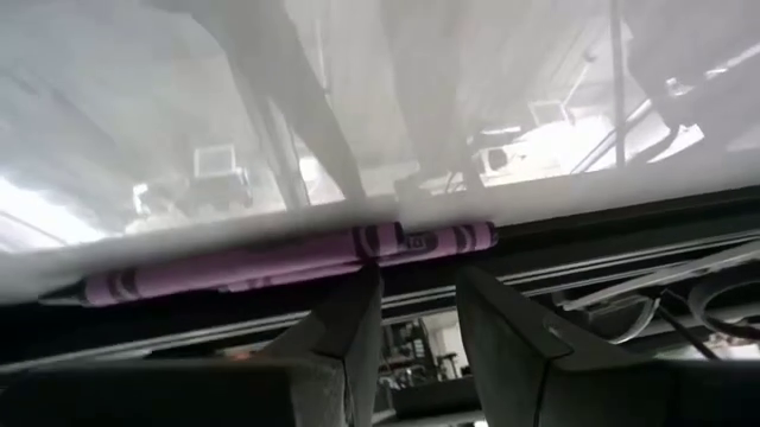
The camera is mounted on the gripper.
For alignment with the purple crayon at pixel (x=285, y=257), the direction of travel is left.
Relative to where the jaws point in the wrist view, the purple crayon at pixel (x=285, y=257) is 1.0cm up.
